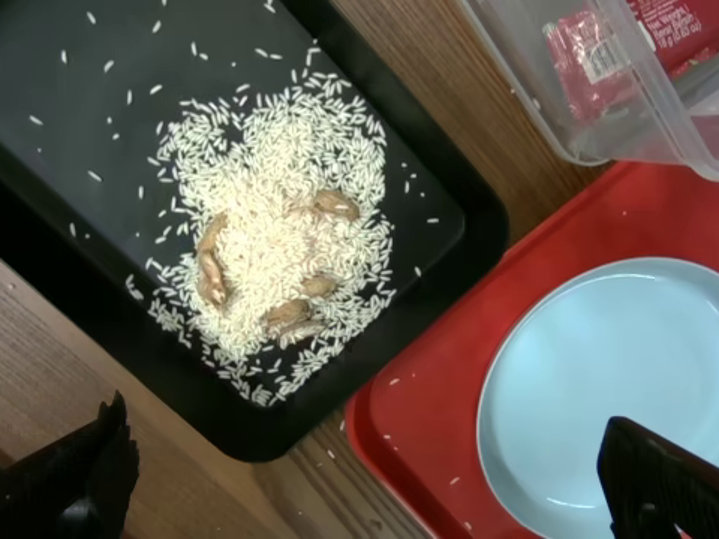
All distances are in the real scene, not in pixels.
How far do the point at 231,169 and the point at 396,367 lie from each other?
142 mm

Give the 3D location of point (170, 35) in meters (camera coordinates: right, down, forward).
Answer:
(-0.093, -0.115, 0.238)

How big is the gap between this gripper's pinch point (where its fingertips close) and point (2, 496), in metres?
0.06

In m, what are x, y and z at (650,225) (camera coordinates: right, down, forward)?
(0.168, -0.025, 0.276)

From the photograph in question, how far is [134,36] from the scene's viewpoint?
23.8 centimetres

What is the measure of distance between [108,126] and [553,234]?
0.796ft

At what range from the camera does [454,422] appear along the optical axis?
29.5cm

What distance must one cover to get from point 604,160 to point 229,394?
0.797ft

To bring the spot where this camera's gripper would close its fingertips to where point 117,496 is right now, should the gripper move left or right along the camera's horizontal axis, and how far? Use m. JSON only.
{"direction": "left", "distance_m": 0.046}

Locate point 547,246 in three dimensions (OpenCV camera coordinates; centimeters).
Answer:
(10.7, -1.3, 27.4)

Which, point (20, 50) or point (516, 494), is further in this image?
point (516, 494)

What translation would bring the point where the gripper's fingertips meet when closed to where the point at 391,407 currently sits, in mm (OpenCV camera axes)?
(18, 49, 194)

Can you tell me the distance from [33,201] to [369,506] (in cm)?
25.9

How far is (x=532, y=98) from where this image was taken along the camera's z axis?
0.840 ft

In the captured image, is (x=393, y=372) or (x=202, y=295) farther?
(x=393, y=372)

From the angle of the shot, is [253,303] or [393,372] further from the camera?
[393,372]

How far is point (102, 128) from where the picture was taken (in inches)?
9.65

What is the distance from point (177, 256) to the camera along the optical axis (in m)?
0.26

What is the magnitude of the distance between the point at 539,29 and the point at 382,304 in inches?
6.41

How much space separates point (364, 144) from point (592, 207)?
0.436ft

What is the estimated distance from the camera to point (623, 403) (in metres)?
0.30

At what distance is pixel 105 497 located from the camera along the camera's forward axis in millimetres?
87

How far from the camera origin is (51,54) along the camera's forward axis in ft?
0.78

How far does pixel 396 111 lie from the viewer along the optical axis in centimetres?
25.0

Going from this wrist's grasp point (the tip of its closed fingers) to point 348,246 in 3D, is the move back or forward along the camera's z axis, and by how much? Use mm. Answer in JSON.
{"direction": "forward", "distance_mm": 167}
